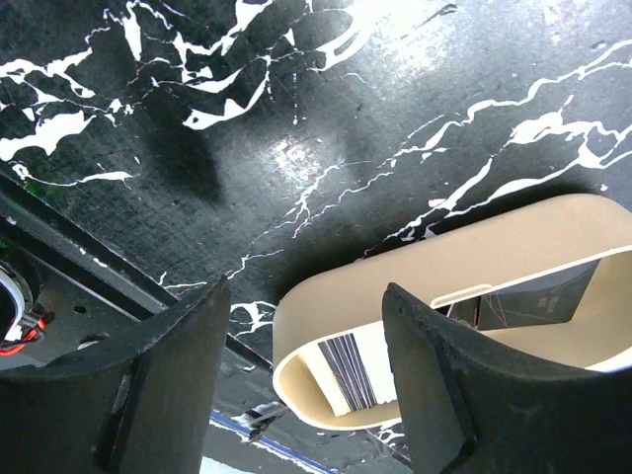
From the look of it, the spot at pixel x=276, y=399 is 29.2 centimeters from the camera.
Comparing how far the spot at pixel x=55, y=292 and the spot at pixel x=444, y=154 are from the camera, the nearer is the spot at pixel x=444, y=154.
From the viewpoint of this photo, the spot at pixel x=143, y=107 is 13.6 centimeters away.
The actual distance between the spot at pixel x=567, y=79 and the spot at pixel x=444, y=154 is close to 5.1 centimeters.
Between the spot at pixel x=567, y=79 and the spot at pixel x=463, y=354, the one that comes first in depth is the spot at pixel x=463, y=354.
